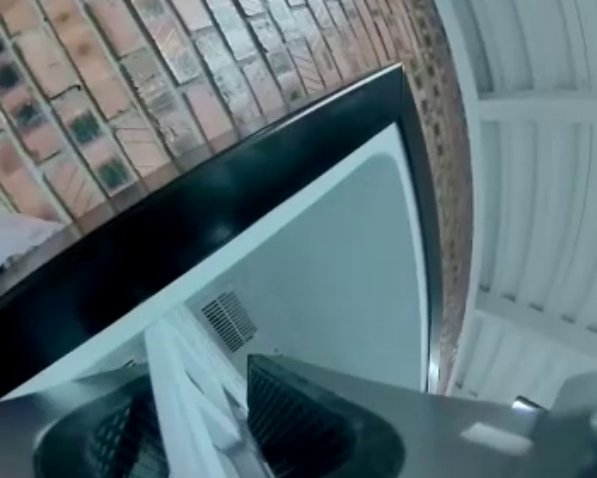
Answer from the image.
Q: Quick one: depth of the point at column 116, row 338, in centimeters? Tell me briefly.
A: Its depth is about 5.4 cm.
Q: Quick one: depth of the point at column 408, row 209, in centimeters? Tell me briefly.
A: Its depth is about 12.9 cm.
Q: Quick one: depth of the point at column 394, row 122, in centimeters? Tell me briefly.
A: Its depth is about 11.0 cm.
